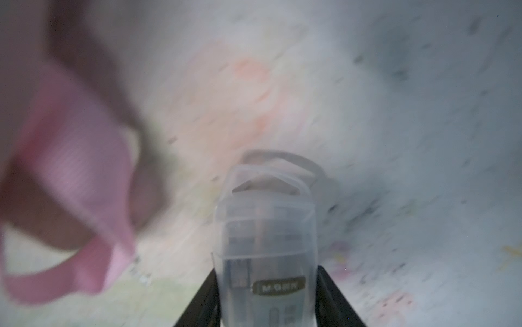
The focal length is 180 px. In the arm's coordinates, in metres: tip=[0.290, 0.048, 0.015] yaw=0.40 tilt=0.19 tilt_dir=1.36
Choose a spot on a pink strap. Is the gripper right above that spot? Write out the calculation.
Pink strap: at (71, 148)
Where the gripper would land: (263, 276)
Gap right in the image ≈ -0.058 m
Gap up in the image ≈ 0.067 m
Image right, in the arm's axes = (cos(yaw), sin(yaw)) = (cos(0.40), sin(0.40)) = (0.921, 0.389)
Image up, in the arm's axes = (-sin(yaw), cos(yaw)) = (-0.389, 0.921)
Move = gap right · image right + gap up · image up = -0.058 · (0.921, 0.389) + 0.067 · (-0.389, 0.921) = (-0.079, 0.039) m
Goal = tip + move = (0.290, 0.048) + (-0.079, 0.039) = (0.211, 0.087) m
Distance to move = √((-0.079)² + 0.039²) = 0.088 m
Lined up (within 0.02 m)? 0.088 ≥ 0.02, so no
